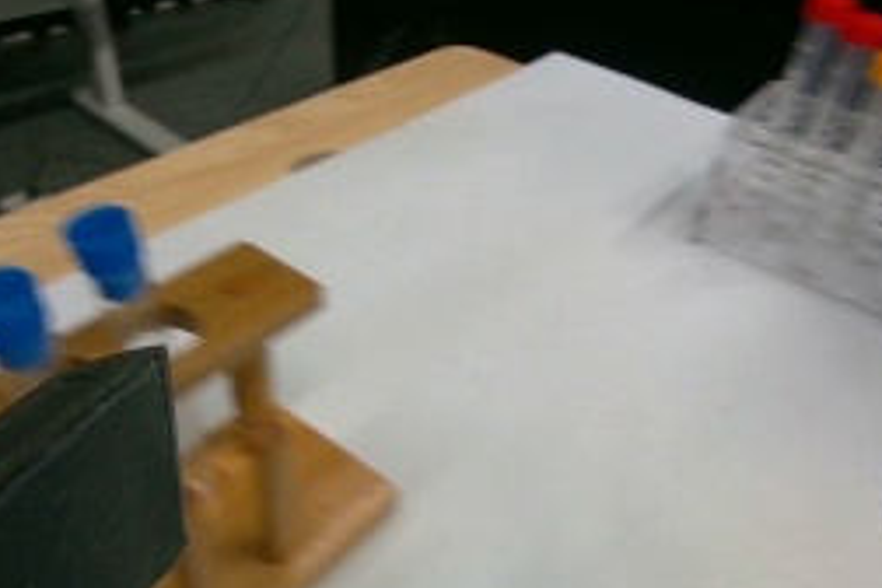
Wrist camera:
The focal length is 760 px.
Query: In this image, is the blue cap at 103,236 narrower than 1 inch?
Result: Yep.
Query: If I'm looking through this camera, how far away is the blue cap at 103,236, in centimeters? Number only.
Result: 17.5
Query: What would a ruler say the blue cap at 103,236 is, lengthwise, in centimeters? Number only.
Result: 2.2
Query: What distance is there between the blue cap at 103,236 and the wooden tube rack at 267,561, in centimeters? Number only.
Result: 11.3
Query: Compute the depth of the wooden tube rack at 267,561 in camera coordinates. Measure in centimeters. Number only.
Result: 23.6
